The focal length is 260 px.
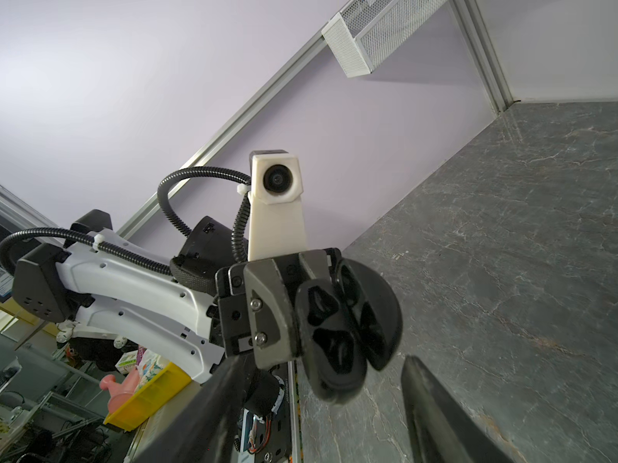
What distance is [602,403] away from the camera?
0.22 metres

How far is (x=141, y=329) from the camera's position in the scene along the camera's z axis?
1.224 ft

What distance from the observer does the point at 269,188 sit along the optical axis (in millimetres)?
188

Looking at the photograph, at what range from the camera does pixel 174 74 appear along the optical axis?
54.9cm

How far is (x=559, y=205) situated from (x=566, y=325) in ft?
0.58

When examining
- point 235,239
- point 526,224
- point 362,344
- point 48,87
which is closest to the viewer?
point 362,344

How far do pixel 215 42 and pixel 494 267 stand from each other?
0.64m

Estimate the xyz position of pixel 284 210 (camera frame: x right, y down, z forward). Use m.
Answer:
(-0.018, -0.016, 0.206)

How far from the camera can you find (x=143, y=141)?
23.20 inches

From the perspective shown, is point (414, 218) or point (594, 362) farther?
point (414, 218)

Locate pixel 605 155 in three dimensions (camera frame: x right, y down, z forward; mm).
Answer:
(429, -103, 351)

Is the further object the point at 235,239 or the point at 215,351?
the point at 215,351

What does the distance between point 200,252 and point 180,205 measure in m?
0.45

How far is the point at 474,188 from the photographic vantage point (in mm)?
493

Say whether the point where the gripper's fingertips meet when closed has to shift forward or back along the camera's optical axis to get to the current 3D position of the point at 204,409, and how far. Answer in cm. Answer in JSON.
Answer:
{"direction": "back", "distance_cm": 2.5}

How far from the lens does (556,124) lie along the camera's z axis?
17.69 inches

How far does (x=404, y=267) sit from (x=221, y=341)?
0.33m

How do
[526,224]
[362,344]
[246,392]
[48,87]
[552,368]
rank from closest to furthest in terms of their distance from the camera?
[362,344], [552,368], [526,224], [246,392], [48,87]

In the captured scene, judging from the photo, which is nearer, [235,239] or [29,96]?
[235,239]

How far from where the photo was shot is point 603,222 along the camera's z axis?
0.990ft

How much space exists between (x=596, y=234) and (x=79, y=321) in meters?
0.66

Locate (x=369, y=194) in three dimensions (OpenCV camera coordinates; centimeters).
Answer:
(15.9, -9.1, 67.3)

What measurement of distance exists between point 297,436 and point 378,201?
50.0 centimetres

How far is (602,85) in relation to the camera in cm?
41.9

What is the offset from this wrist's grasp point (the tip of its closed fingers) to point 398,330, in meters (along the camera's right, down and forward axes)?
(0.031, -0.012, 0.004)

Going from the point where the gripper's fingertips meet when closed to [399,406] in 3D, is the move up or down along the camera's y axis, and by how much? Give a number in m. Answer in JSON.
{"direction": "down", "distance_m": 0.162}

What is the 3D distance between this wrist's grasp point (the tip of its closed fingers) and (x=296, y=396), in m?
0.43
